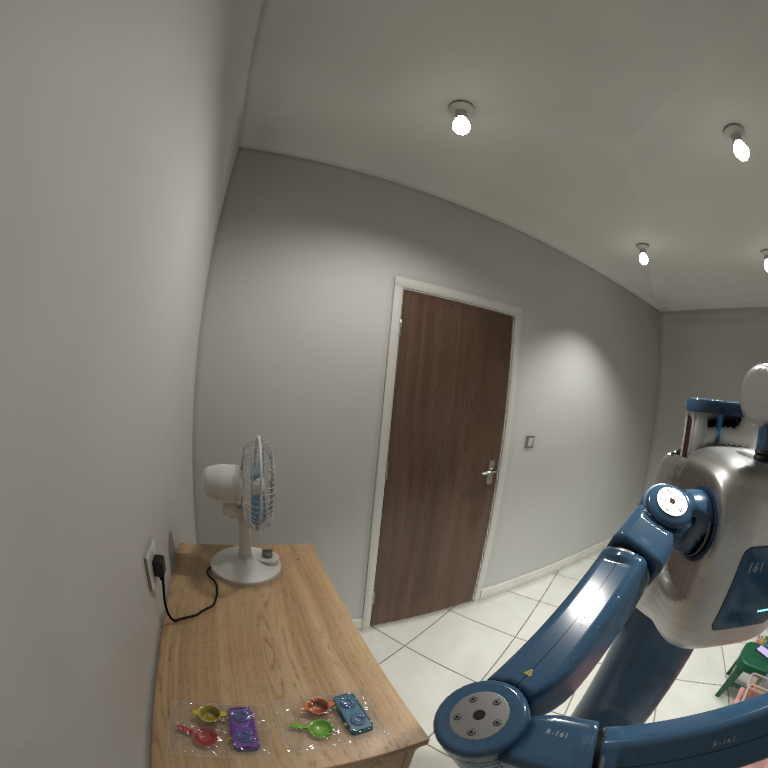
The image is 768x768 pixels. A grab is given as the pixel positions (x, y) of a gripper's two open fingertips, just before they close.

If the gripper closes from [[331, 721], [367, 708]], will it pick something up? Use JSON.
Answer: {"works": true}

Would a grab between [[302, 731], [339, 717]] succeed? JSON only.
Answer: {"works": false, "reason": "finger_hits_object"}

